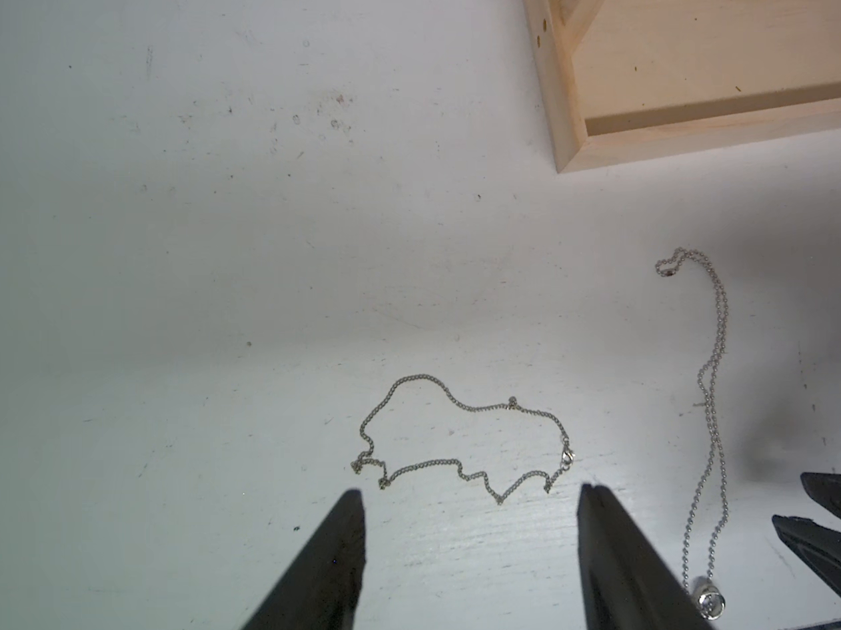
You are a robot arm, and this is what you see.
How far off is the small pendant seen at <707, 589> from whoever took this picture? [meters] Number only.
0.246
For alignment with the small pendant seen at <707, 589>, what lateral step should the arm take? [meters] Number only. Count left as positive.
-0.125
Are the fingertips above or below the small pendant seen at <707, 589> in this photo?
above
